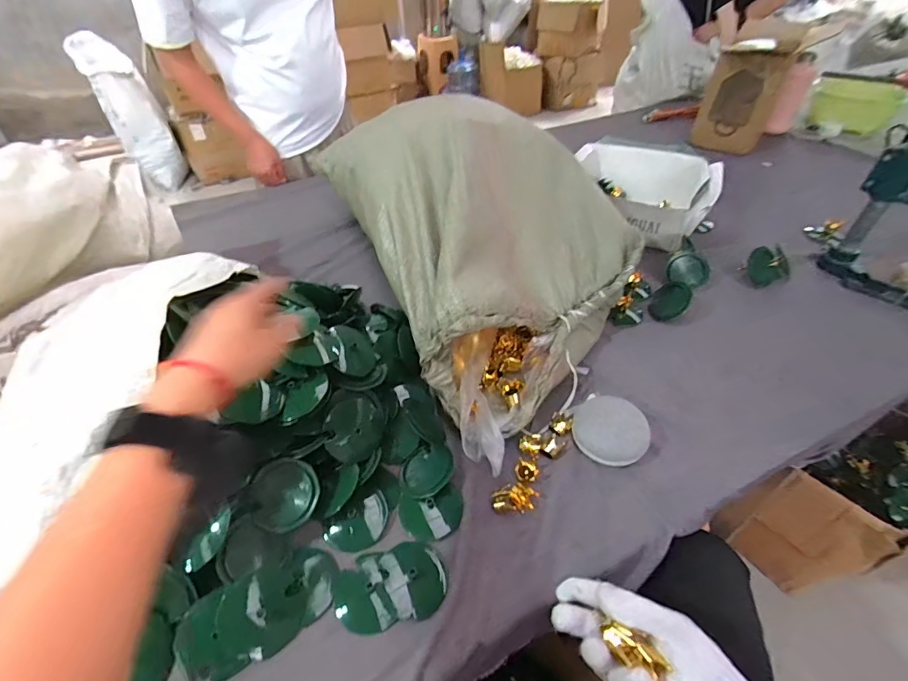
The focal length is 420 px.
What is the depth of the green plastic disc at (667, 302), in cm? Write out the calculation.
Edge pixels: (648, 304), (690, 303)
True span ≈ 7.2 cm
Apparent span = sqrt((690 - 648)^2 + (304 - 303)^2) = 42 px
Depth = focal length * true span / apparent span = 420 * 7.2 / 42 = 72.0 cm
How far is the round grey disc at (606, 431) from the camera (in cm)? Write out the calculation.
Edge pixels: (571, 431), (650, 431)
True span ≈ 10.3 cm
Apparent span = 650 - 571 = 79 px
Depth = focal length * true span / apparent span = 420 * 10.3 / 79 = 54.8 cm
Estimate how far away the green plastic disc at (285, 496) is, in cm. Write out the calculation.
Edge pixels: (285, 457), (285, 533)
True span ≈ 8.6 cm
Apparent span = 533 - 457 = 76 px
Depth = focal length * true span / apparent span = 420 * 8.6 / 76 = 47.5 cm
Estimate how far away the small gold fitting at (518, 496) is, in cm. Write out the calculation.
Edge pixels: (491, 498), (539, 496)
True span ≈ 5.7 cm
Apparent span = sqrt((539 - 491)^2 + (498 - 496)^2) = 48 px
Depth = focal length * true span / apparent span = 420 * 5.7 / 48 = 49.9 cm
